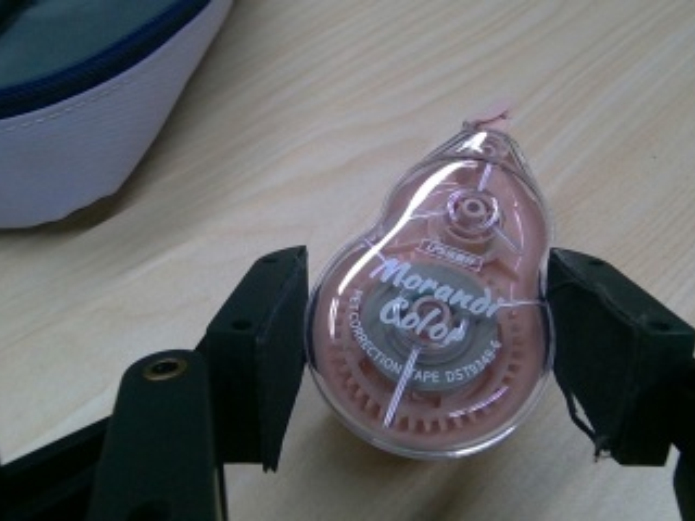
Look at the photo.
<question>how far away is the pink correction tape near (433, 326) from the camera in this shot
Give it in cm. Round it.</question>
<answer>9 centimetres</answer>
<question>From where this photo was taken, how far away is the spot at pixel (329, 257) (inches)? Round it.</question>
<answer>6 inches</answer>
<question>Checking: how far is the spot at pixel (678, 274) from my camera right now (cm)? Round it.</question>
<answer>14 centimetres</answer>
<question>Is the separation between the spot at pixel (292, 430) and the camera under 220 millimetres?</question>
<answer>yes</answer>
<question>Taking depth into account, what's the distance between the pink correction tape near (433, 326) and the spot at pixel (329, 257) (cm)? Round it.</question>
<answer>7 centimetres</answer>
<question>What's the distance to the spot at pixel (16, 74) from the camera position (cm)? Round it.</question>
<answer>20 centimetres</answer>
